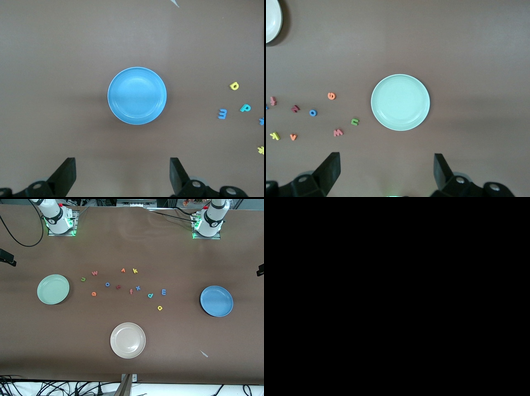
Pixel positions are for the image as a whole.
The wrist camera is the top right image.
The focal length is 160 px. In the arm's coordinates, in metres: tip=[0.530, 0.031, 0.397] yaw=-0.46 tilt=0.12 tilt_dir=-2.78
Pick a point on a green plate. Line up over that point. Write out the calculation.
Green plate: at (401, 102)
Going straight down, the gripper lands at: (404, 93)
Error right in the image ≈ -0.011 m
Error up in the image ≈ -0.032 m
Image right, in the arm's axes = (cos(yaw), sin(yaw)) = (cos(-0.46), sin(-0.46)) = (0.896, -0.444)
Image up, in the arm's axes = (-sin(yaw), cos(yaw)) = (0.444, 0.896)
Move = error right · image right + error up · image up = -0.011 · (0.896, -0.444) + (-0.032) · (0.444, 0.896) = (-0.024, -0.024) m
Goal = tip + move = (0.530, 0.031) + (-0.024, -0.024) = (0.506, 0.007) m
Distance to move = √((-0.024)² + (-0.024)²) = 0.034 m
Lined up before moving (within 0.02 m)? 0.034 ≥ 0.02, so no
